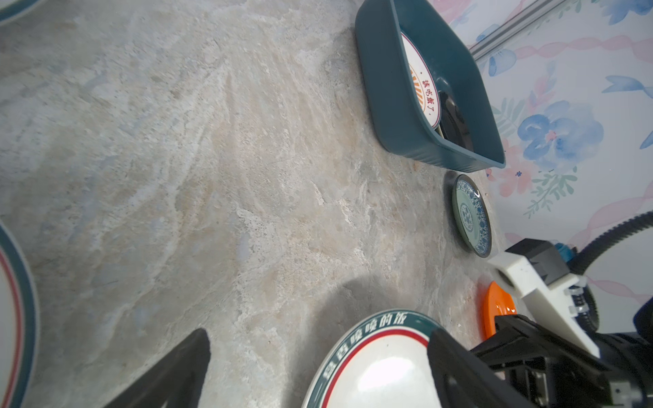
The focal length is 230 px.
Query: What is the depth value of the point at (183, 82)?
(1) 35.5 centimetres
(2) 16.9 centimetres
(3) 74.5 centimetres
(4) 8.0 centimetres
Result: 2
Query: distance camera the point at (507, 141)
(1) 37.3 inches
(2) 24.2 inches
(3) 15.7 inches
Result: 2
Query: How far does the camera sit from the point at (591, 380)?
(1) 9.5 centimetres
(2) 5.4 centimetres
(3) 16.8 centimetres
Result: 3
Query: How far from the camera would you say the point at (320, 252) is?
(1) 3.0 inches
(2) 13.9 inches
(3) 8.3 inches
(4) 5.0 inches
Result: 3
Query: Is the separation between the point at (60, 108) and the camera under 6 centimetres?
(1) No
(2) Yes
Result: 1
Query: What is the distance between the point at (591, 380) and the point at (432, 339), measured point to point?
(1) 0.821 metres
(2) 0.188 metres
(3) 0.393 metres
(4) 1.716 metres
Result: 2
